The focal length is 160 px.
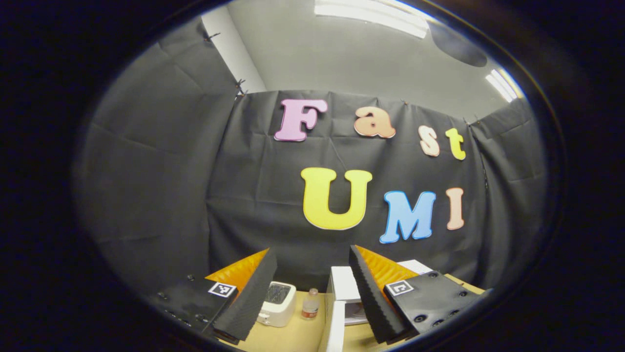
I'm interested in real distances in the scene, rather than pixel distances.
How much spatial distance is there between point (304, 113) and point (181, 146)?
0.713m

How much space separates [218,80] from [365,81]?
201.7 cm

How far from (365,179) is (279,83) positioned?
7.738ft

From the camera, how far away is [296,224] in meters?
0.697

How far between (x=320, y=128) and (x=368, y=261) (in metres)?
0.845

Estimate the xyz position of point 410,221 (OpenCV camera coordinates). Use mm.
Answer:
(538, 260, 704)

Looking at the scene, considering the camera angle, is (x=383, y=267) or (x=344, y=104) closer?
(x=383, y=267)

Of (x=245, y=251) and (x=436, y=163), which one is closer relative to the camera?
(x=245, y=251)

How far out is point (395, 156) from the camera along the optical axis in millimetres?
792

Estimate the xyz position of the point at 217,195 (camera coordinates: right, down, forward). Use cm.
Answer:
(-50.7, 9.6, 71.4)

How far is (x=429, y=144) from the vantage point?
2.624 ft

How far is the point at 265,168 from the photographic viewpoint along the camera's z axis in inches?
30.52

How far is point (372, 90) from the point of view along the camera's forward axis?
6.347 feet

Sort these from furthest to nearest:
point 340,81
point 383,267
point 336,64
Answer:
point 340,81 → point 336,64 → point 383,267

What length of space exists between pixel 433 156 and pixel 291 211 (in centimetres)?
95.2

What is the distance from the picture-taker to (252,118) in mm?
859

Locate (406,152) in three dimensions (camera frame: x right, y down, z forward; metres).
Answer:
(0.559, -0.179, 0.793)

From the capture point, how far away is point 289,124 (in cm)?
84.9

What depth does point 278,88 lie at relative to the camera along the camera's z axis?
2.210m

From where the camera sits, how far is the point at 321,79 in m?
1.911

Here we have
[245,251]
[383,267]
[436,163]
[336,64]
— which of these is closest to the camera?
[383,267]

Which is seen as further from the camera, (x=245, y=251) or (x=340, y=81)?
(x=340, y=81)

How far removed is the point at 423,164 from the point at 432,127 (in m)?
0.394
